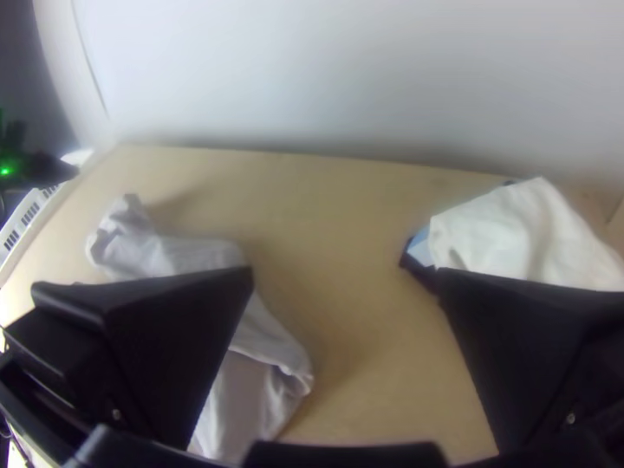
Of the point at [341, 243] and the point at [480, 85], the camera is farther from the point at [480, 85].
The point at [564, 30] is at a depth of 299 millimeters.
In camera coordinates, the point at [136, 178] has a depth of 596 millimeters.
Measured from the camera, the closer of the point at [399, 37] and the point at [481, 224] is the point at [481, 224].
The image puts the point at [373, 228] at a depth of 400 millimeters.
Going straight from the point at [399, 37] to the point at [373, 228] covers 382 millimeters.
